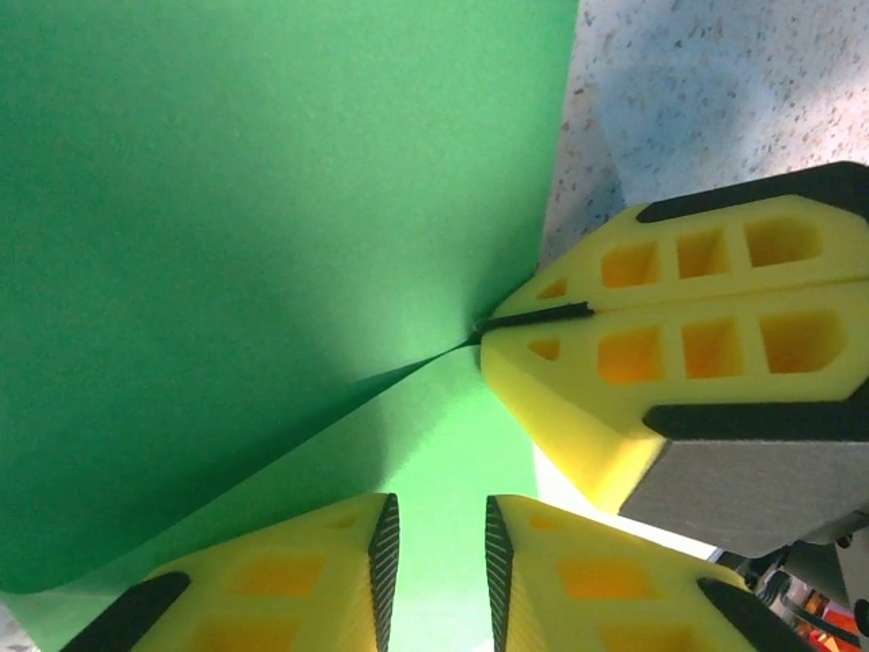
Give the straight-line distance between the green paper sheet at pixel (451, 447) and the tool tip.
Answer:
Around 0.023 m, I'd say.
